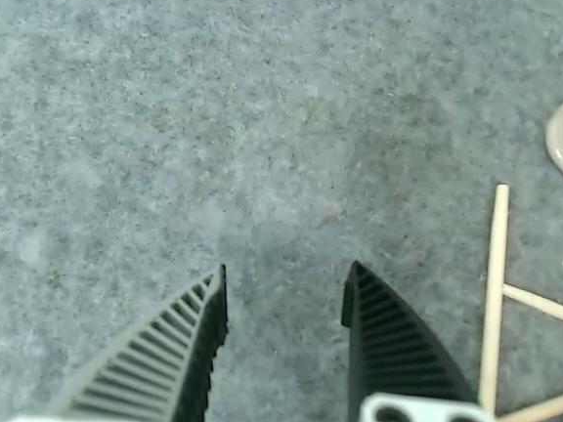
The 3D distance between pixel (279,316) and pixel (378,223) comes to 5.2 cm.
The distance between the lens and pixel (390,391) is 8.9 cm.
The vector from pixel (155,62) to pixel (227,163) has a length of 4.8 cm.
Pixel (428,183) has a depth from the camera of 17.6 cm.
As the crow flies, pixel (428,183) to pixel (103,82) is 13.0 cm.
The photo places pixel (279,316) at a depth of 16.8 cm.
